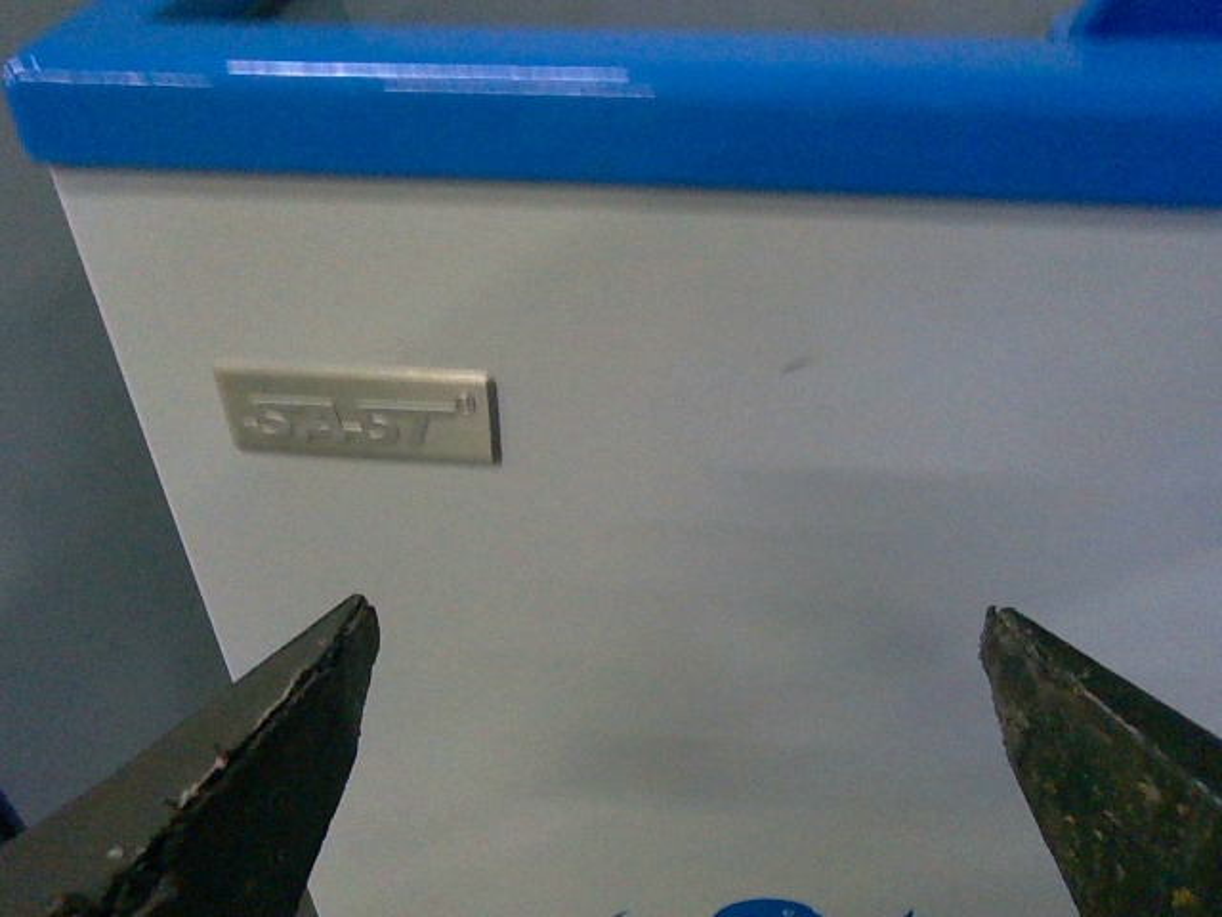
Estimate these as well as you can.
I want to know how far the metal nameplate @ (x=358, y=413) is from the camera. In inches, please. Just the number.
8
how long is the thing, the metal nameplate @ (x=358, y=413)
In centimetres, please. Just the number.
8
